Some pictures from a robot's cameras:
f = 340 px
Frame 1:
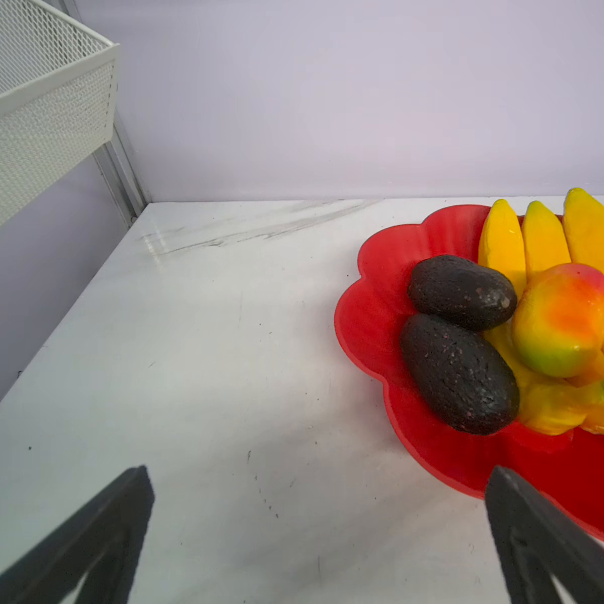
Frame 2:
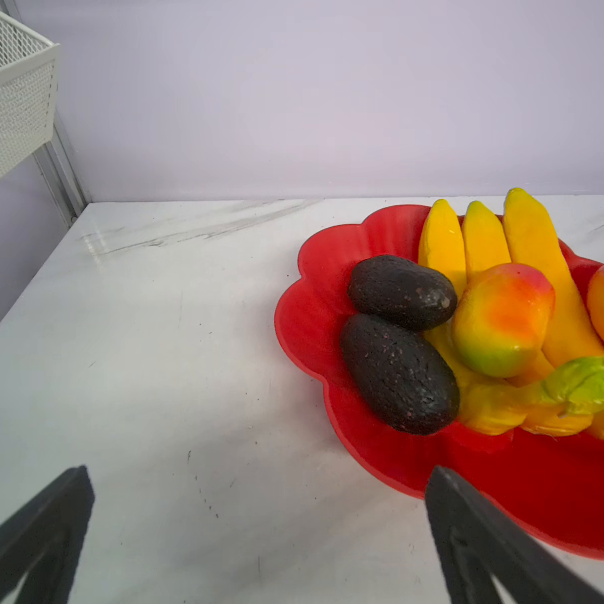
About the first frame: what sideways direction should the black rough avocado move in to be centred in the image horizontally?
left
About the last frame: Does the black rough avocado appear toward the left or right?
right
